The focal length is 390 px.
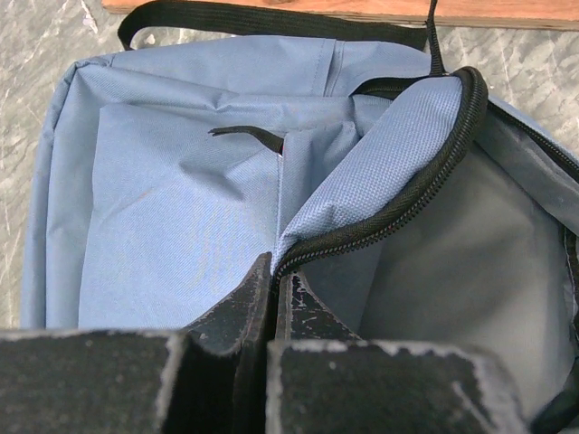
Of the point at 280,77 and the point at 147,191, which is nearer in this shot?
the point at 147,191

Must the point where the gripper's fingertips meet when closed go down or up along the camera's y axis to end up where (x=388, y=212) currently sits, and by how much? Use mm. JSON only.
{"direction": "up", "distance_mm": 20}

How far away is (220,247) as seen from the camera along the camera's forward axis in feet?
0.679

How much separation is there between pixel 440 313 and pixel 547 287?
71mm

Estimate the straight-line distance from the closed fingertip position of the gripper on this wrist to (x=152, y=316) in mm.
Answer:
115

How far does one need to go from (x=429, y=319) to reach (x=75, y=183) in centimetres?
26.4

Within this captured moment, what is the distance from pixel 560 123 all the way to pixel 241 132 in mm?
241

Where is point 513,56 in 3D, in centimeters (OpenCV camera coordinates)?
(17.7, -12.7, 30.2)

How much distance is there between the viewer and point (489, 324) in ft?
0.829

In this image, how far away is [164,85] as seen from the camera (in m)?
0.262

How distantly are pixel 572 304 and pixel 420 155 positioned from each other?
0.197 meters

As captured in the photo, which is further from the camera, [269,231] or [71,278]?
[71,278]

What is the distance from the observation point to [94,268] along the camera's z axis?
0.264 metres

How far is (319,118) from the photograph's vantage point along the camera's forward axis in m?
0.237

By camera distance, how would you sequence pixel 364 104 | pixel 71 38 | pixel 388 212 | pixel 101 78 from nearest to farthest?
pixel 388 212, pixel 364 104, pixel 101 78, pixel 71 38

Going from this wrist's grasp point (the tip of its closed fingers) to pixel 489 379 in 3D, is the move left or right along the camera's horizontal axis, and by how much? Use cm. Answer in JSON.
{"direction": "right", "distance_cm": 1.9}

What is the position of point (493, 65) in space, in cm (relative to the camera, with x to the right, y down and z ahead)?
(16.2, -12.0, 30.5)

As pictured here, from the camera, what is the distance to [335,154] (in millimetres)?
201

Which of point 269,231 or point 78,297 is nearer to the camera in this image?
point 269,231

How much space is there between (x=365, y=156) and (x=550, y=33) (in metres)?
0.266

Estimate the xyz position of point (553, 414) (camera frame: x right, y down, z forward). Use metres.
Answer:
(0.166, 0.124, 0.239)

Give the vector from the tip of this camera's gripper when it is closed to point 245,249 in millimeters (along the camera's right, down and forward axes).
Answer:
(-19, -2, 50)

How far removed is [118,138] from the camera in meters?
0.255

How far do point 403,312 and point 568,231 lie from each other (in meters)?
0.123

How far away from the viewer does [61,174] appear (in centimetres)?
27.5

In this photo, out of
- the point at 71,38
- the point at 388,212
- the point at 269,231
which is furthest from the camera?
the point at 71,38

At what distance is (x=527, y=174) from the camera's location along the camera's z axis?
231 millimetres
